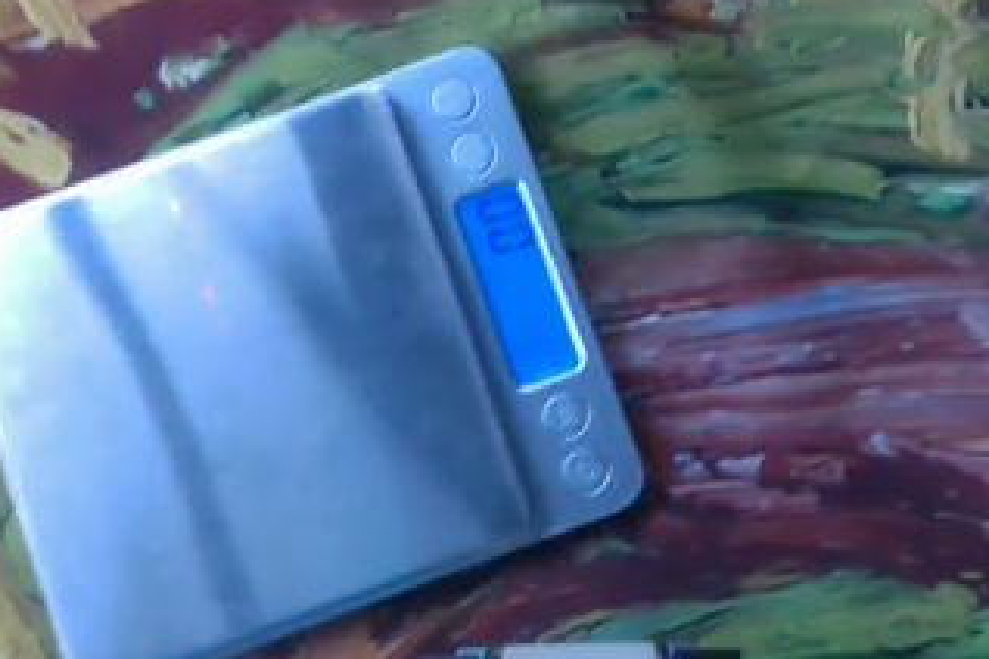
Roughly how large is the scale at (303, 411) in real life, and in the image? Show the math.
Actual size ≈ 12.5 cm
Edges: (4, 473), (570, 273)
Apparent size = √((570 − 4)² + (473 − 273)²) = 600 px
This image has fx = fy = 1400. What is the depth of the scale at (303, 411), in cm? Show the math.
Distance = focal length × actual size ÷ apparent size = 1400 × 12.5 ÷ 600 = 29.2 cm
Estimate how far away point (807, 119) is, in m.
0.310
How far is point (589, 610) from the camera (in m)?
0.300
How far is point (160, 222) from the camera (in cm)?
29.8
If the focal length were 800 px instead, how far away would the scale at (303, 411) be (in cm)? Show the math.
Distance = focal length × actual size ÷ apparent size = 800 × 12.5 ÷ 600 = 16.7 cm
